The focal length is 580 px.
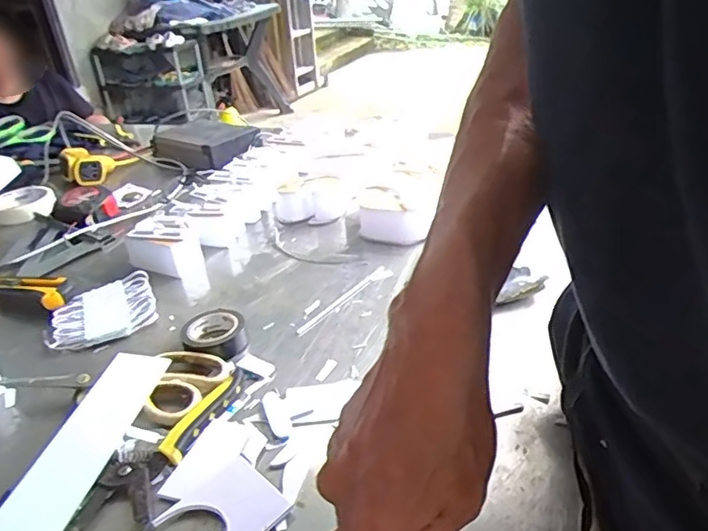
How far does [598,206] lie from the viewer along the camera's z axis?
0.848ft

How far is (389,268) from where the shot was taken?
2.109 feet

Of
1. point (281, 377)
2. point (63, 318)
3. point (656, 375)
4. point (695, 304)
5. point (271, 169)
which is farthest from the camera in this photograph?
point (271, 169)

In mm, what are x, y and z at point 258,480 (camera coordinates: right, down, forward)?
(-65, 147, 396)

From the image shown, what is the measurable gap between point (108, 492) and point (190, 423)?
2.82 inches

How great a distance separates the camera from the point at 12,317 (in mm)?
637

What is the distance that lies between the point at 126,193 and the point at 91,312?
36.1 centimetres

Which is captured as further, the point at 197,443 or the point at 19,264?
the point at 19,264

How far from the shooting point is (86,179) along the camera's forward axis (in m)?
0.962

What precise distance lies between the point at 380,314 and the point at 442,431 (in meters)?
0.320

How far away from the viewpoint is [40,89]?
1986 mm

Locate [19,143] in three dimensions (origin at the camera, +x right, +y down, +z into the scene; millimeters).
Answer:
(-633, -231, 1083)

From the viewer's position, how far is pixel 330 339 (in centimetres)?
54.4

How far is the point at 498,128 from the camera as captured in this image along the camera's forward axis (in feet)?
1.022

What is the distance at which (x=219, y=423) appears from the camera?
1.496 feet

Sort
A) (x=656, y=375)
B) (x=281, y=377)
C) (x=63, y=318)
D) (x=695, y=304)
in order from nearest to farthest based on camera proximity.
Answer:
1. (x=695, y=304)
2. (x=656, y=375)
3. (x=281, y=377)
4. (x=63, y=318)

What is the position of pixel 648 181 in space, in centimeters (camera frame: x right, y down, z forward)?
(11.4, -3.3, 22.8)

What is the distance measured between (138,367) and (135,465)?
0.332ft

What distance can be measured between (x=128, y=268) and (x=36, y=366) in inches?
7.49

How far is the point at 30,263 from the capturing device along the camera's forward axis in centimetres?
70.9

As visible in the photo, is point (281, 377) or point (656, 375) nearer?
point (656, 375)

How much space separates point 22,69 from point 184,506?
2593 millimetres

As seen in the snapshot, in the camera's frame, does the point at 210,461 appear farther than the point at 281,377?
No
